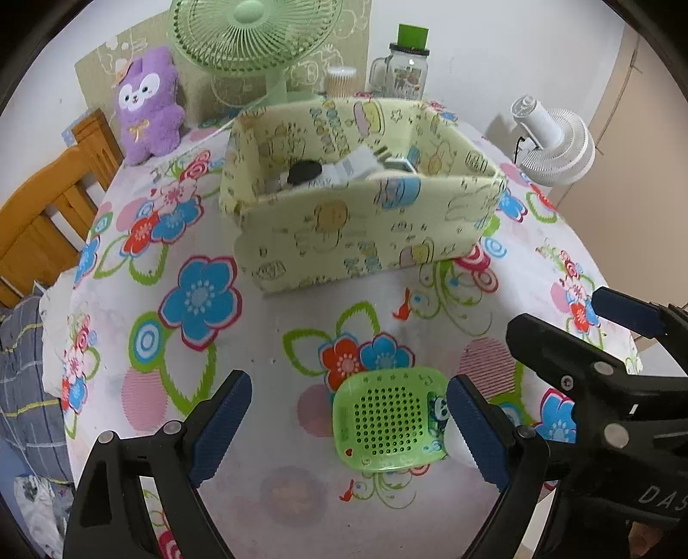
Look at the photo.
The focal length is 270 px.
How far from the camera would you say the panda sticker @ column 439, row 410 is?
16.8 centimetres.
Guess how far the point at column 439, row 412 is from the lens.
16.8 centimetres.
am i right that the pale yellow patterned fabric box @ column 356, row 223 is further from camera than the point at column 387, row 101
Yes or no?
No.
